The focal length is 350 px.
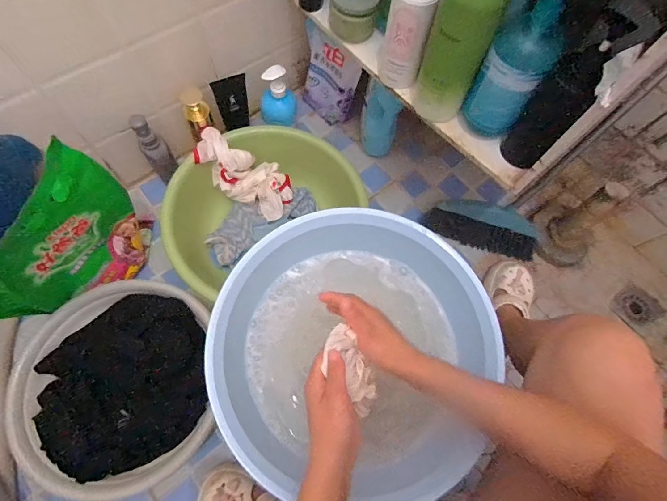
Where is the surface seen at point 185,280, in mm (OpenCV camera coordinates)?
(-287, 58, 677)

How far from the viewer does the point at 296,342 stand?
0.55 m

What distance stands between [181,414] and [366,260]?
0.45 meters

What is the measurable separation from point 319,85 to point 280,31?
15.2cm

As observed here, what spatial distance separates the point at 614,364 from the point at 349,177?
1.840 feet

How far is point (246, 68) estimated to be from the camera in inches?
33.45

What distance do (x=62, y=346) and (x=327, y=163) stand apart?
24.98 inches

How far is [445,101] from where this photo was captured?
0.55 meters

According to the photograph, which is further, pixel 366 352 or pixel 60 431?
pixel 60 431

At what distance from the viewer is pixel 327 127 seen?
38.45 inches

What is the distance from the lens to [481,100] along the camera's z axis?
1.683 ft

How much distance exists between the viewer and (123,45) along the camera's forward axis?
2.031ft

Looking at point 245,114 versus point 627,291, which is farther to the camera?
point 627,291

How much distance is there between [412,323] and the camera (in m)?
0.58

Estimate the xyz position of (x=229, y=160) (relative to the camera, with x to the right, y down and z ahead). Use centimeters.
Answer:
(-22.6, -19.4, 75.4)

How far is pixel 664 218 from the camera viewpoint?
2.807 ft

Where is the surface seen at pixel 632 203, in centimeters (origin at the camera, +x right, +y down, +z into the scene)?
(76.1, -11.9, 88.9)

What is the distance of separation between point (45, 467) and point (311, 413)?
526 mm

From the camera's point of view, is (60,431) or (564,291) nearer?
(60,431)

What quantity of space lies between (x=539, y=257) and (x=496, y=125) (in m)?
0.51

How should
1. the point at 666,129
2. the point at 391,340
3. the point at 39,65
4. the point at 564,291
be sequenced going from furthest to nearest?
the point at 564,291 > the point at 666,129 > the point at 39,65 > the point at 391,340

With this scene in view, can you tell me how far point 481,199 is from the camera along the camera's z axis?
879mm

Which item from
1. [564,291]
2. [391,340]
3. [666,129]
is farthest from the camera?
[564,291]
